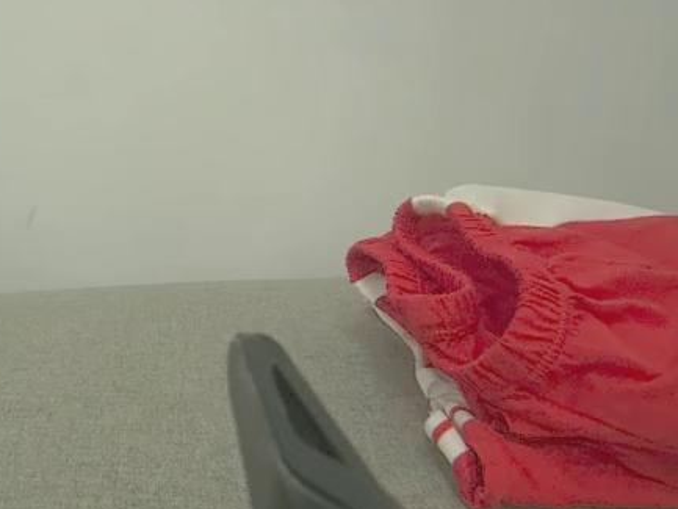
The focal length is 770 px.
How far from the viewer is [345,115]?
2.046 feet

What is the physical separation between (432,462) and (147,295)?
0.215 meters

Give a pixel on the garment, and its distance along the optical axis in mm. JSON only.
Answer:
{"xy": [652, 359], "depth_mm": 302}

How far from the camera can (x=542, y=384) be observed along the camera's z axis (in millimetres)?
291

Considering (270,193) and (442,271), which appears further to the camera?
(270,193)

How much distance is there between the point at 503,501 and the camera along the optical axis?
0.931ft

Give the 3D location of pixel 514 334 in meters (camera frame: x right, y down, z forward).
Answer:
(0.057, 0.028, 0.288)

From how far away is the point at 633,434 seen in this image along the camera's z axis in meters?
0.291

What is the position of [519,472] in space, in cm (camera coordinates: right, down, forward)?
(6.0, 7.5, 28.7)

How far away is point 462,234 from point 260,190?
11.95 inches

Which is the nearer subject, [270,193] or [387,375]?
[387,375]

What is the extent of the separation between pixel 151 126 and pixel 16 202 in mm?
126

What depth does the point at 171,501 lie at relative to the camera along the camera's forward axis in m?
0.270

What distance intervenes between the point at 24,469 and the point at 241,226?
377mm

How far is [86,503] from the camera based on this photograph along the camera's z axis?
0.264m

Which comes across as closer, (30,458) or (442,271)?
(30,458)

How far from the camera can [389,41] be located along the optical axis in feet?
2.014

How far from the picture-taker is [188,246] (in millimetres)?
633
